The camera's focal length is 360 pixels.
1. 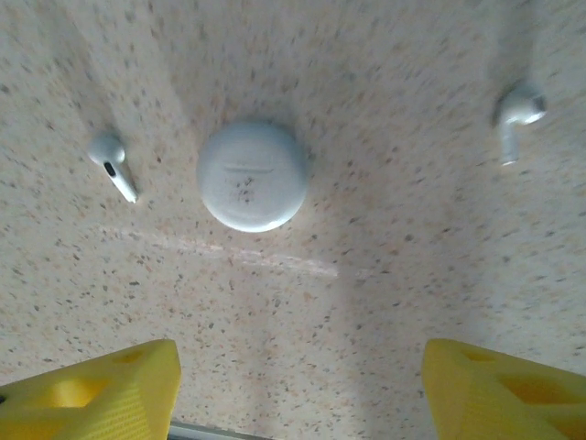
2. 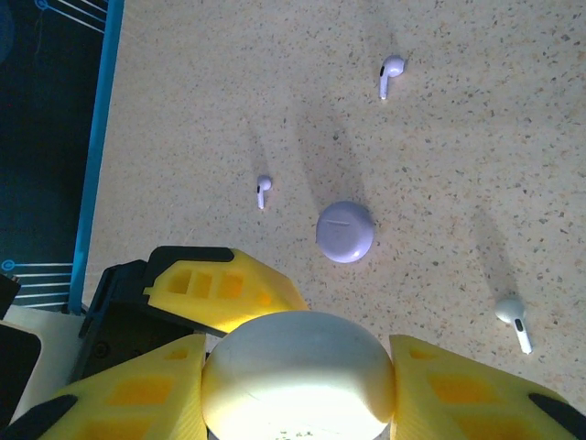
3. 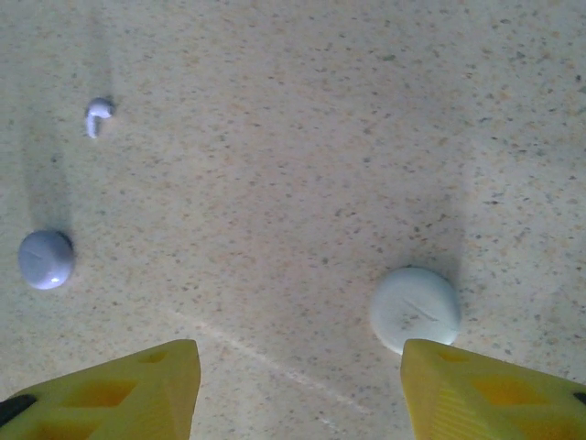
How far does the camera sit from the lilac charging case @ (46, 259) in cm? The image puts the lilac charging case @ (46, 259) at a depth of 28.7 cm.
